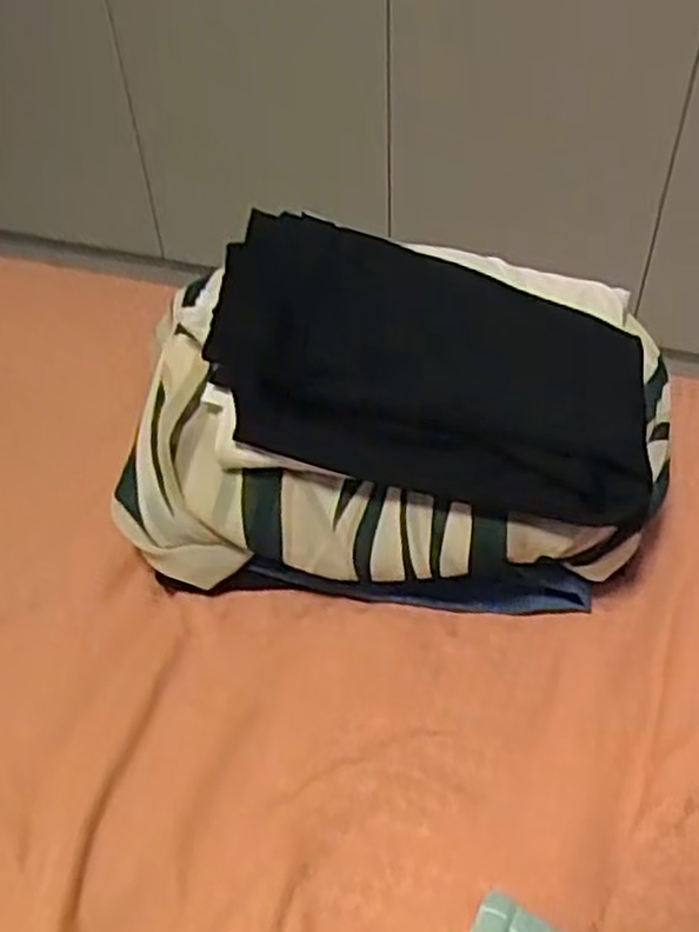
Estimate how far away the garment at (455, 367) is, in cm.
51.5
